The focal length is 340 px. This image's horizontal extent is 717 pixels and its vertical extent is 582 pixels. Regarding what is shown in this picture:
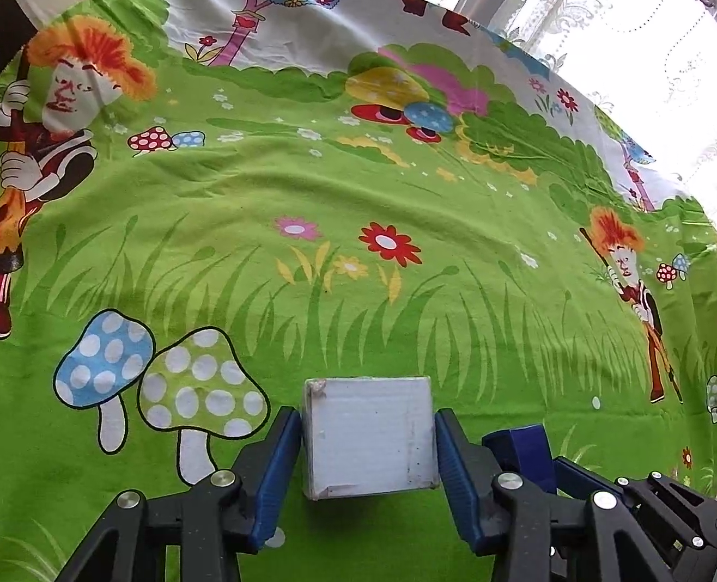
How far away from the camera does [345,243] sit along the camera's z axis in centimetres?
19.9

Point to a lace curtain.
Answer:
(643, 32)

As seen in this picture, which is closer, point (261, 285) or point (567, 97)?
point (261, 285)

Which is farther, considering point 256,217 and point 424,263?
point 424,263

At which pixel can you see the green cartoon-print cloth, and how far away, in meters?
[316, 196], 0.215 meters

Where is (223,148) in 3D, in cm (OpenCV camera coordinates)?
(-9.8, -10.7, 21.7)

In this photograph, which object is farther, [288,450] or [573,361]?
[573,361]

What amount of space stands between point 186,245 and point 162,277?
0.079ft

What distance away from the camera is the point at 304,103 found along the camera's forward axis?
0.278m

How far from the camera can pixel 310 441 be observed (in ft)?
0.312

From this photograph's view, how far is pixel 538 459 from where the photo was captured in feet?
0.427

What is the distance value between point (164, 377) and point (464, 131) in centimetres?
36.0

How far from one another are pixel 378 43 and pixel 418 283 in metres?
0.303

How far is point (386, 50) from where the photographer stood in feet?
1.023

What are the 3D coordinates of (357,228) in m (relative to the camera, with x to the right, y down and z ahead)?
(-0.001, -0.040, 0.210)

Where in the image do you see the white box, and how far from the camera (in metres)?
[371, 436], 0.099 metres

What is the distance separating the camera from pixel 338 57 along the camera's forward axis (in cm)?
29.6

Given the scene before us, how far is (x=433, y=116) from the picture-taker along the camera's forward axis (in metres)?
0.324

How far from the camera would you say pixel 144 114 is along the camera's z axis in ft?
0.669

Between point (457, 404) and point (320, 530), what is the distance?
93 millimetres
